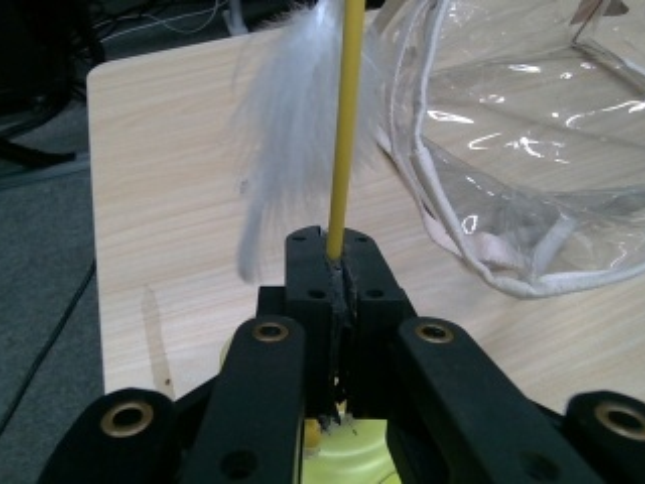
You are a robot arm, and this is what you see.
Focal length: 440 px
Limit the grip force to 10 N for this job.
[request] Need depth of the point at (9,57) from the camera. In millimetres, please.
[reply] 1217 mm.
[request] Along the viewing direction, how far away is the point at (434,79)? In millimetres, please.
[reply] 412 mm.
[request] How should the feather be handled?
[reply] gently, without crushing it
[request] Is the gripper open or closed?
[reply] closed
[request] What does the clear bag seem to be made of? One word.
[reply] plastic
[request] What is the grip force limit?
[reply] 10 N
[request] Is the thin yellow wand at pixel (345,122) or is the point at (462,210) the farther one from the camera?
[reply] The point at (462,210).
